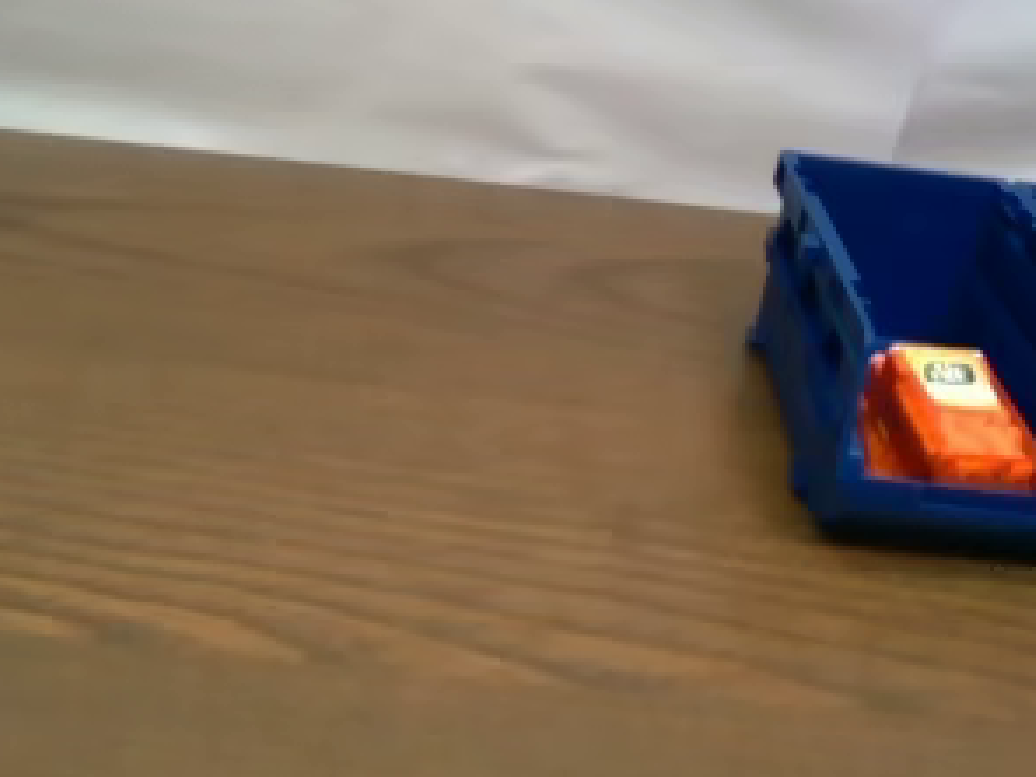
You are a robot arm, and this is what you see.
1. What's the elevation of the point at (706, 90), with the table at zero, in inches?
2.4
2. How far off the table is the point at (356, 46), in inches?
2.5
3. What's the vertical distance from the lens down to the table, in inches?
9.7
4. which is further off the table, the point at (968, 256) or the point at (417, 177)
point at (968, 256)
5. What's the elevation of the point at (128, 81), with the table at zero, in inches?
1.2
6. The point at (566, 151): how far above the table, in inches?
0.7
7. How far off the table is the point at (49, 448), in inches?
0.0
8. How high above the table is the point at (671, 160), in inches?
0.8
